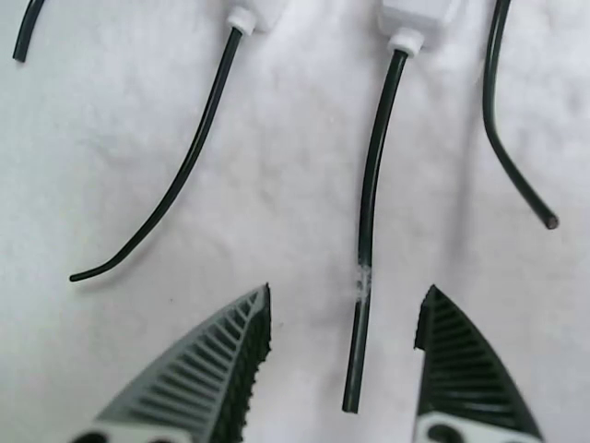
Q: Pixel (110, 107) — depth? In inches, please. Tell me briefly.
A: Pixel (110, 107) sits 6.9 inches from the camera.
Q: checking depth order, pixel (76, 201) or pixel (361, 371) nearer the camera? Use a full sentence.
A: In this photo, of pixel (76, 201) and pixel (361, 371), the one closer to the camera is pixel (361, 371).
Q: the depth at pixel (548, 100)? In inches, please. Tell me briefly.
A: The camera's distance to pixel (548, 100) comes out to 5.4 inches.
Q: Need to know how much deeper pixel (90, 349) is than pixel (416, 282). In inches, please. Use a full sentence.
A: The depth of pixel (90, 349) exceeds that of pixel (416, 282) by 1.0 inches.
